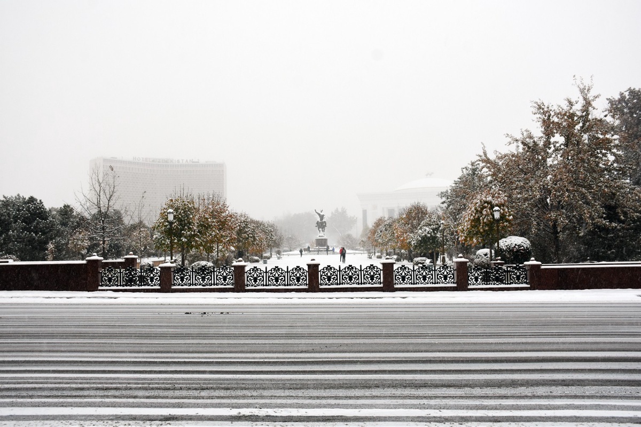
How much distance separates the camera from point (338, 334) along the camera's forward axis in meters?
9.21

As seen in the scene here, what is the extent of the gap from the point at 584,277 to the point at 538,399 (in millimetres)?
14695

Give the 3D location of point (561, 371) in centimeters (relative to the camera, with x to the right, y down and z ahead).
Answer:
(348, 229, 634)

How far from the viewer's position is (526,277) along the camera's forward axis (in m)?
17.9

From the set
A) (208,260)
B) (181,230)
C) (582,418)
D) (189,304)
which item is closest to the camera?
(582,418)

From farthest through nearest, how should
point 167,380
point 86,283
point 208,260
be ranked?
point 208,260
point 86,283
point 167,380

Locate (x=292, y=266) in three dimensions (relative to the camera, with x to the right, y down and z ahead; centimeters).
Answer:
(-226, 429, 3541)

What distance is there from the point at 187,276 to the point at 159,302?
3.00m

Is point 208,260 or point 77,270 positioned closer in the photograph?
point 77,270

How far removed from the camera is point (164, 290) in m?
17.8

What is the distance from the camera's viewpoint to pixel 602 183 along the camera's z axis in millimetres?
25625

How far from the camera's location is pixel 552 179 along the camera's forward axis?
26.4 m

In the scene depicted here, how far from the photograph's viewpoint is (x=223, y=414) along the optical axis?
16.2 feet

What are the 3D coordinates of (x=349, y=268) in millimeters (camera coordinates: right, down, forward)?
(1186, 2252, 17859)

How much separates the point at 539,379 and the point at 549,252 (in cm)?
2790

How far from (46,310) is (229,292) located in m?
6.36

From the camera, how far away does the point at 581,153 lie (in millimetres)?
26219

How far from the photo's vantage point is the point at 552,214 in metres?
25.4

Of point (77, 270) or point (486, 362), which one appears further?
point (77, 270)

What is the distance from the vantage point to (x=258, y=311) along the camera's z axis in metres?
12.9

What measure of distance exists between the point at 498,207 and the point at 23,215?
36.0 meters

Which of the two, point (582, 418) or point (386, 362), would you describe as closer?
point (582, 418)

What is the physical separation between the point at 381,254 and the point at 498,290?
120 ft
